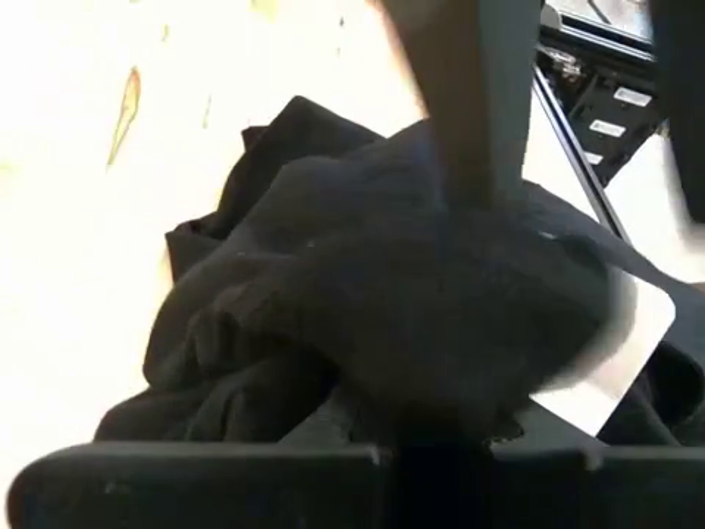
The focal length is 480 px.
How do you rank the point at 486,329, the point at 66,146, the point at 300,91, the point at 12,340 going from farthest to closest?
the point at 300,91, the point at 66,146, the point at 12,340, the point at 486,329

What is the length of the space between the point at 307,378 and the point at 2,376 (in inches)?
4.96

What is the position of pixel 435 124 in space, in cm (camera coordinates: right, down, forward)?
(1.5, -2.5, 8.5)

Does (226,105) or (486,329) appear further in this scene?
(226,105)

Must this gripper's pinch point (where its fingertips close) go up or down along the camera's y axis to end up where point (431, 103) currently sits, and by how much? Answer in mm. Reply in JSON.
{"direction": "up", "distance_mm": 49}

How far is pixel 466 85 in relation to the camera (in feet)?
0.248

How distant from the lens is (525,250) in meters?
0.090

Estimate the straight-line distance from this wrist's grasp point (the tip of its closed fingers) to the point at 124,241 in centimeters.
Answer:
15.0

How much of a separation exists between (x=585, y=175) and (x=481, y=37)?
1.066 ft

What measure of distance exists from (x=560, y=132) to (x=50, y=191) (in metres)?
0.360

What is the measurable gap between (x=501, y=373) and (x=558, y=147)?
13.64 inches

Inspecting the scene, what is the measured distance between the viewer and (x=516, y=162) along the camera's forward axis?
0.077 metres

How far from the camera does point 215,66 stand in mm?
308

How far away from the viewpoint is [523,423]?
2.40 inches

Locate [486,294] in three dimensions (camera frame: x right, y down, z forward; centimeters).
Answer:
(2.4, 0.5, 8.5)

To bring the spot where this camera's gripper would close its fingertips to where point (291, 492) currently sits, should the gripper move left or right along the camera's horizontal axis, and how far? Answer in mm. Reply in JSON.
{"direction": "left", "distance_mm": 18}

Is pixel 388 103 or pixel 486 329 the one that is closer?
pixel 486 329

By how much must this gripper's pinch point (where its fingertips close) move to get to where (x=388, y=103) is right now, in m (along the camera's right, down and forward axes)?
(0.012, -0.135, 0.230)

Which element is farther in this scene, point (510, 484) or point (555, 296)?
point (555, 296)

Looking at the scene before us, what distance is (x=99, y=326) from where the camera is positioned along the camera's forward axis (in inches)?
7.03

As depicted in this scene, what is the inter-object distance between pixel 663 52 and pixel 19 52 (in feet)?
0.999

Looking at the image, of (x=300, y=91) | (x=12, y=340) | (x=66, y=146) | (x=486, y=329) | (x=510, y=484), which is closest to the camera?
(x=510, y=484)

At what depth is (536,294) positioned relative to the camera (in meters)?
0.086

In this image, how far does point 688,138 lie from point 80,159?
0.239 m

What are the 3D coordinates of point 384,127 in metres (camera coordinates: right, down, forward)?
(0.021, -0.092, 0.318)

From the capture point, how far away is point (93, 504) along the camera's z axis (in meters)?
0.036

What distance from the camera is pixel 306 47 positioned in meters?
0.358
